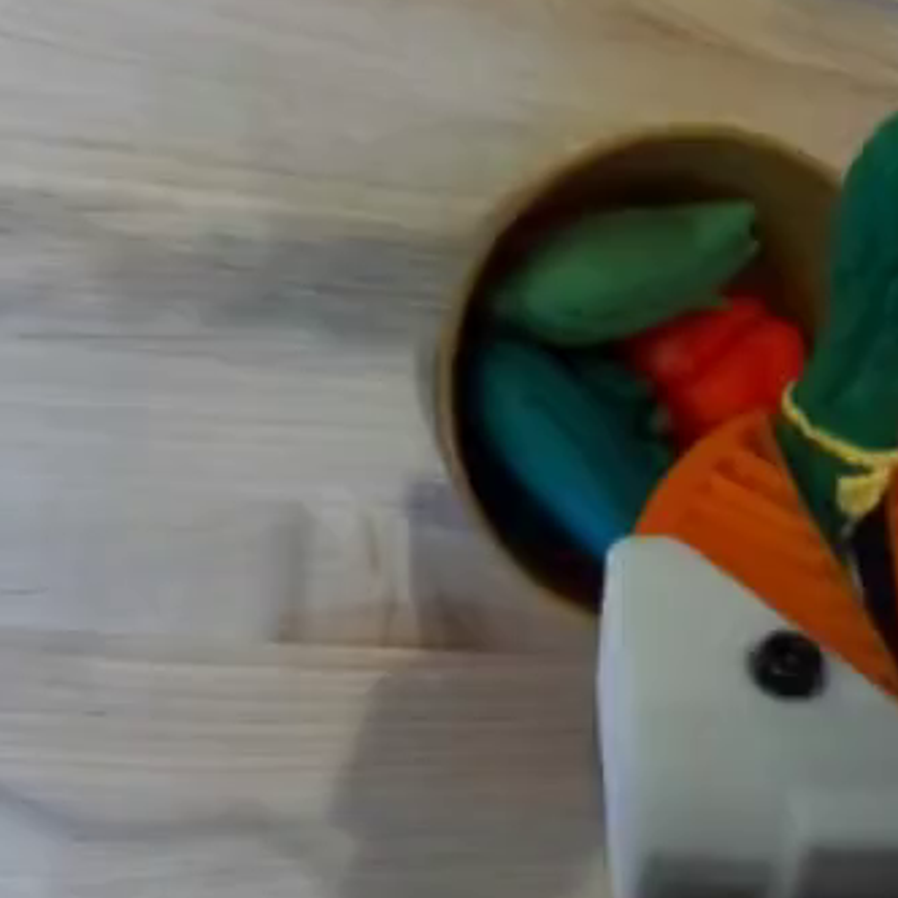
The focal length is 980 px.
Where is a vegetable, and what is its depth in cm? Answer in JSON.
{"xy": [639, 263], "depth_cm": 27.2}
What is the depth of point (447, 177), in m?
0.338
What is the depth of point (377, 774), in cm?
33.6
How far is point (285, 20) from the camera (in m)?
0.324
